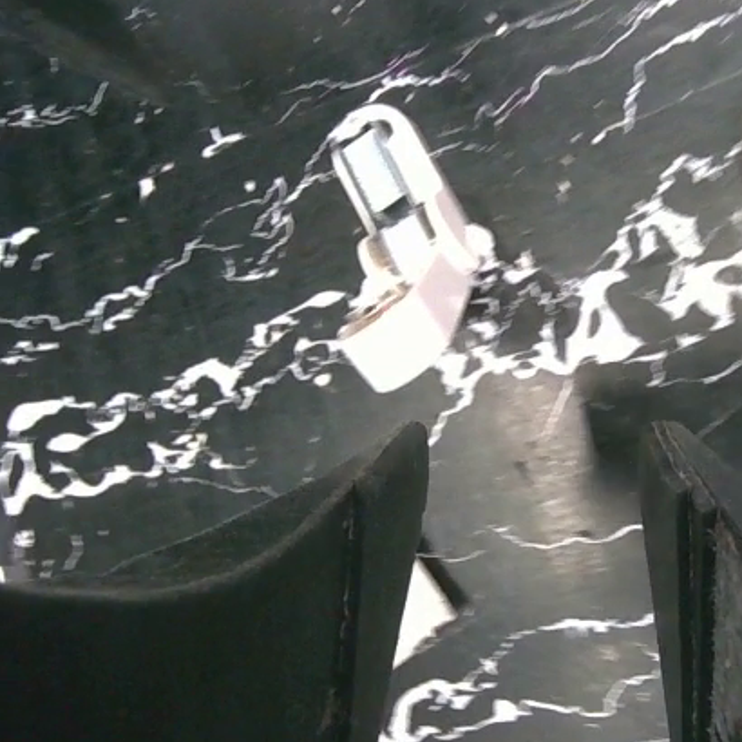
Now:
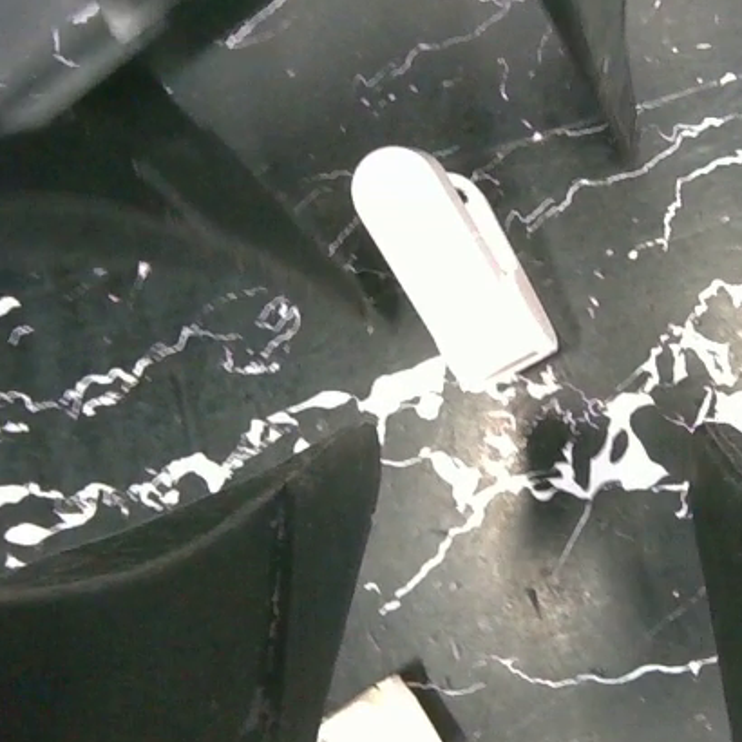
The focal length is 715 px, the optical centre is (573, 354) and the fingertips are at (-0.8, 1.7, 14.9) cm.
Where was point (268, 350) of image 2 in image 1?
[265, 257]
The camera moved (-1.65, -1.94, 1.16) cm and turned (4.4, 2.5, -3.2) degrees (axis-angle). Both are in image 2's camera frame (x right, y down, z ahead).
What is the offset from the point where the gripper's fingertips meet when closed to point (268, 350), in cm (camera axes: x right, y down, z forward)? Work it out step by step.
Match in image 1: (265, 257)
Lens distortion: small
Without the rotation = (265, 257) rotated by (-4.4, -2.5, 3.2) degrees = (235, 293)
Parallax in y = 293 - 350 = -57 px
Pixels from centre = 293 - 354 = -61 px
Depth = (focal length * move down - pixels from centre * move ahead) / parallax = (715 * (-1.94) - (-61) * 1.16) / (-57) = (-1387.1 - (-70.76)) / (-57) = -1316.34 / (-57) = 23.1 cm
Right of the camera = (x - centre x) * depth / focal length = (268 - 573) * 23.1 / 715 = -9.9 cm
Down from the camera = (y - centre y) * depth / focal length = (350 - 354) * 23.1 / 715 = -0.1 cm
From the fingertips = (right, down, depth) - fingertips = (-9.9, -0.1, 23.1) - (-0.8, 1.7, 14.9) = (-9.1, -1.8, 8.2) cm
Between the fingers? no
